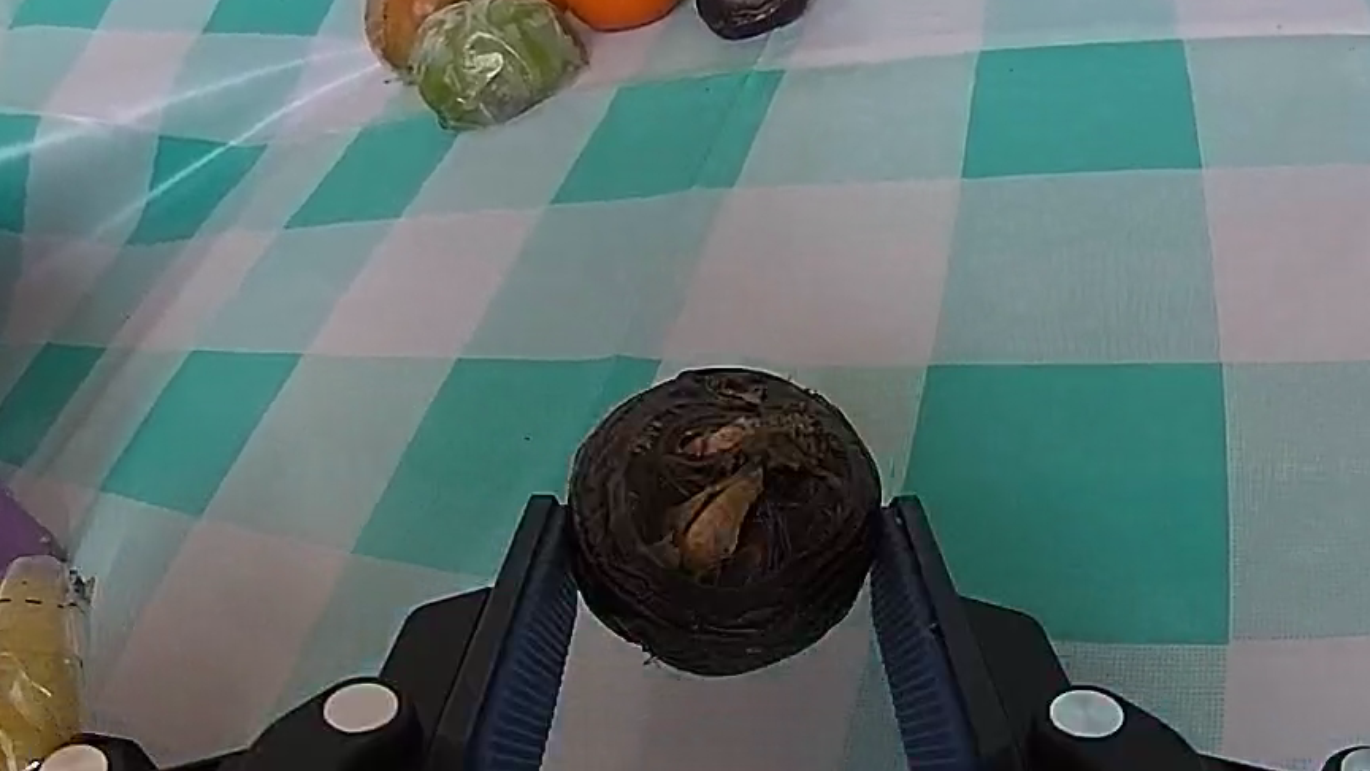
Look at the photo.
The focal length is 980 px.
(1) Let's figure out how wide the green fruit at 492,53 is. Give it in cm. Answer in JSON.
Solution: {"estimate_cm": 5.5}
(2) 6.4 centimetres of clearance, enough for the dark round fruit at 720,497? Answer in JSON.
Solution: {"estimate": true}
(3) What's the distance to the green fruit at 492,53 from the camera position in cm? Answer in JSON.
Solution: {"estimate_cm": 31.0}
